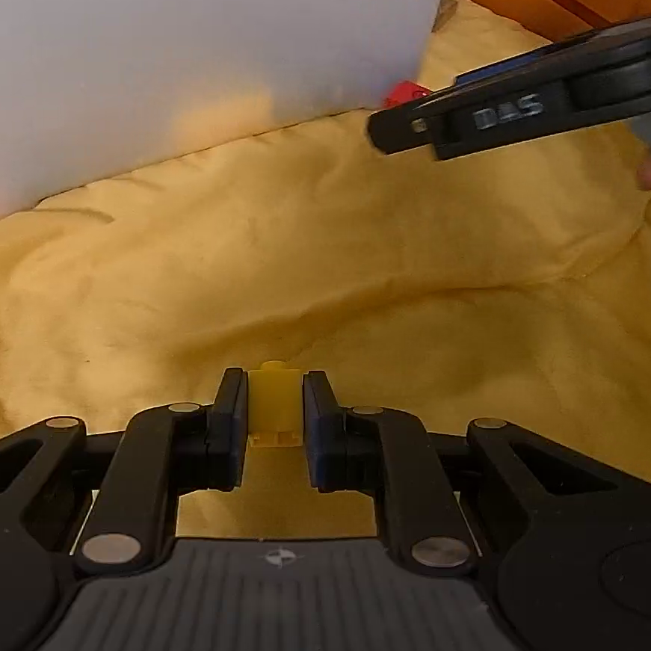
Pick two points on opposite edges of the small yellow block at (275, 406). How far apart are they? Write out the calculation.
Actual size: about 2.2 cm
Edges: (275, 361), (276, 448)
Size in pixels = sqrt((276 - 275)^2 + (448 - 361)^2) = 87 px
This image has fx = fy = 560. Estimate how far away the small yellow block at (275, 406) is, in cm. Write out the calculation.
Depth = focal length * actual size / size in pixels = 560 * 2.2 / 87 = 14.2 cm
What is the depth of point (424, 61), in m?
0.300
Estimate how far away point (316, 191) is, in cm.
23.8
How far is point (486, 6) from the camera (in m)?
0.387
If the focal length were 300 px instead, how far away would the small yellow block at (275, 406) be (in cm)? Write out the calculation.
Depth = focal length * actual size / size in pixels = 300 * 2.2 / 87 = 7.6 cm
